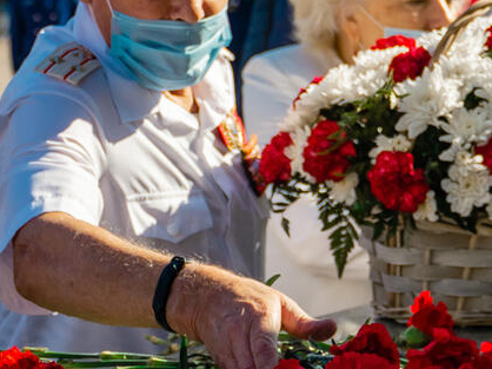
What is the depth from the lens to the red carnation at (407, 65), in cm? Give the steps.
Edge pixels: (390, 73), (430, 54)
Real span across the line of sight: about 7.9 cm
Span in pixels = sqrt((430 - 390)^2 + (73 - 54)^2) = 44 px
Focal length: about 1850 px
Distance = focal length * real span / span in pixels = 1850 * 7.9 / 44 = 332.2 cm
